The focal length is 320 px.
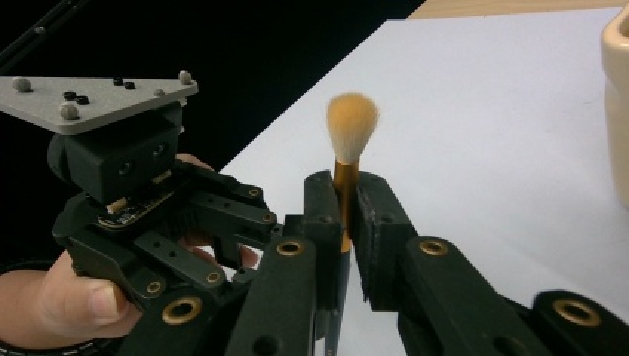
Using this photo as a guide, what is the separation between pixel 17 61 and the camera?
0.821 metres

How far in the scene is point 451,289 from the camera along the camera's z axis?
57 millimetres

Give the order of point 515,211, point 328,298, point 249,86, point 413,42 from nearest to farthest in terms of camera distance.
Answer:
point 328,298 → point 515,211 → point 413,42 → point 249,86

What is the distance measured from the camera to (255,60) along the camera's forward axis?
1.057 m

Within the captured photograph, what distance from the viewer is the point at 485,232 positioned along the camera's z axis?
0.215 m

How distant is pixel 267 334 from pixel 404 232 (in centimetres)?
4.0

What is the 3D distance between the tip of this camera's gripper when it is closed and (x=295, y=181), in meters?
0.278

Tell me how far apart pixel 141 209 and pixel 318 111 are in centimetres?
34.7

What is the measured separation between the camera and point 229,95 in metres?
1.056

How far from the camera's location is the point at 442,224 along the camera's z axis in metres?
0.237

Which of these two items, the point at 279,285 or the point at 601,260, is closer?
the point at 279,285

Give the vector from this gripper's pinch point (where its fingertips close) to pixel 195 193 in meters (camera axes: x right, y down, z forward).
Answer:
(-0.076, 0.003, 0.070)

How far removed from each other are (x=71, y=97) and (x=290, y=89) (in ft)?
3.377

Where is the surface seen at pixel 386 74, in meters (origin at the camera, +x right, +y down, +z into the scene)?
(0.097, -0.137, 0.432)

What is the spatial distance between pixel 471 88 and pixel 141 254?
12.48 inches

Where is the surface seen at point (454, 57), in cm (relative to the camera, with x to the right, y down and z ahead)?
(16.2, -13.9, 37.0)

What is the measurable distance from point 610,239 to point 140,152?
0.249 metres

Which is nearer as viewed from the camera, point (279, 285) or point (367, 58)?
point (279, 285)

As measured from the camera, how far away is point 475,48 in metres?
0.358

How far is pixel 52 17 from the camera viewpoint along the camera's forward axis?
32.58 inches

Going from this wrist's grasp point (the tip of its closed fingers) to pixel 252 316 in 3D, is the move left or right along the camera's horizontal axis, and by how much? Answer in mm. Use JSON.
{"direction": "left", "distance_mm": 19}

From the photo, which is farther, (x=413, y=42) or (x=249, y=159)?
(x=249, y=159)

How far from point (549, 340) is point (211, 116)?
3.590ft

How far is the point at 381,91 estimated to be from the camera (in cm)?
41.2

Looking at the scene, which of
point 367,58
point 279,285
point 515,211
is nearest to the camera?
point 279,285

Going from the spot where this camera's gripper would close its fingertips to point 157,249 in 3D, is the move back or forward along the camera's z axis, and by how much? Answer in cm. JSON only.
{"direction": "forward", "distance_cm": 2.6}

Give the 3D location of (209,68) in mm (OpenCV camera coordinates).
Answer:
(-325, -339, 1007)
